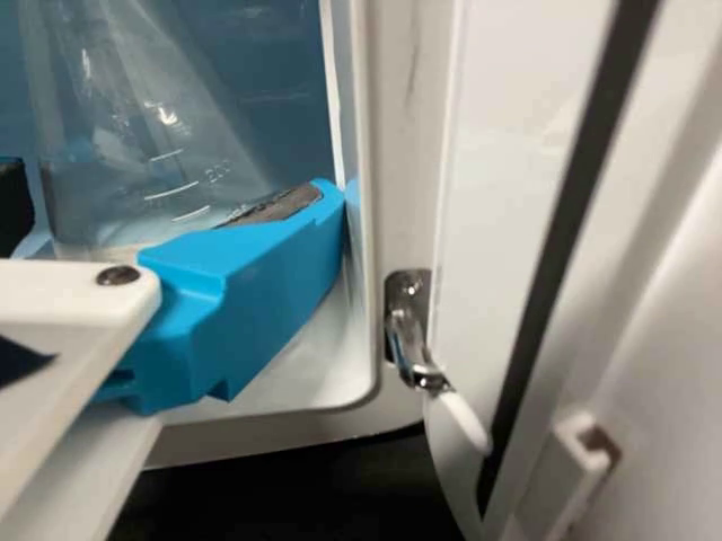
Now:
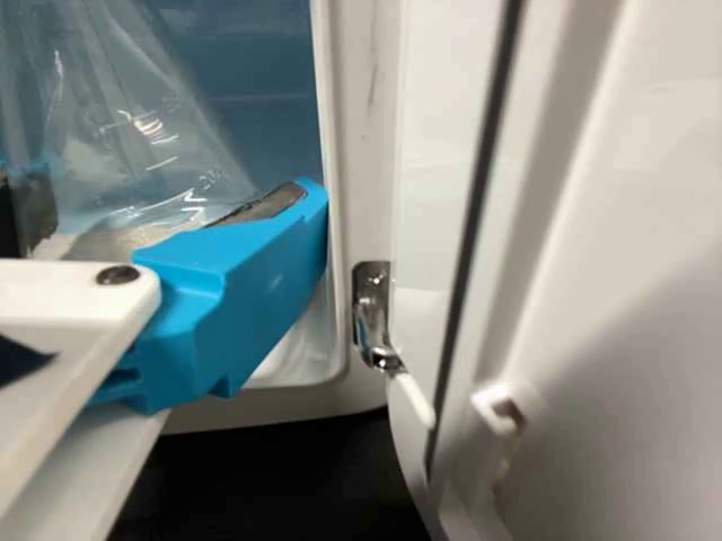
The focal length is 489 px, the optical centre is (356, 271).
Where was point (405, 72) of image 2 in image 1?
[459, 47]
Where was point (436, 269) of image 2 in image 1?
[499, 278]
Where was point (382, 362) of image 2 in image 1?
[424, 381]
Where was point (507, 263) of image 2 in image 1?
[613, 269]
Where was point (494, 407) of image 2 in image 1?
[580, 436]
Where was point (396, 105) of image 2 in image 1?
[442, 89]
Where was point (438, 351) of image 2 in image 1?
[500, 371]
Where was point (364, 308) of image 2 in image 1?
[399, 321]
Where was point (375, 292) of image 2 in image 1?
[409, 303]
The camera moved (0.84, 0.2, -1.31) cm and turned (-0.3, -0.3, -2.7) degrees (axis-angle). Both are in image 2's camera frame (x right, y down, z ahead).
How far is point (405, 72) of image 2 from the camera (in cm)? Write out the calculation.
In image 1: (459, 47)
Lens distortion: small
Corrected for the turn = (459, 47) rotated by (0.3, 0.3, 2.7) degrees = (472, 49)
Parallax in x = 472 - 405 = 67 px
Pixels from centre = 472 - 356 = 116 px
Depth = (focal length * move right - pixels from centre * move ahead) / parallax = (489 * 0.84 - 116 * (-1.31)) / 67 = (410.76 - (-151.96)) / 67 = 562.72 / 67 = 8.4 cm
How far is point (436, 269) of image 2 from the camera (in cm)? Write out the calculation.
In image 1: (499, 278)
Lens distortion: small
Corrected for the turn = (499, 278) rotated by (0.3, 0.3, 2.7) degrees = (501, 282)
Parallax in x = 501 - 436 = 65 px
Pixels from centre = 501 - 356 = 145 px
Depth = (focal length * move right - pixels from centre * move ahead) / parallax = (489 * 0.84 - 145 * (-1.31)) / 65 = (410.76 - (-189.95)) / 65 = 600.71 / 65 = 9.2 cm
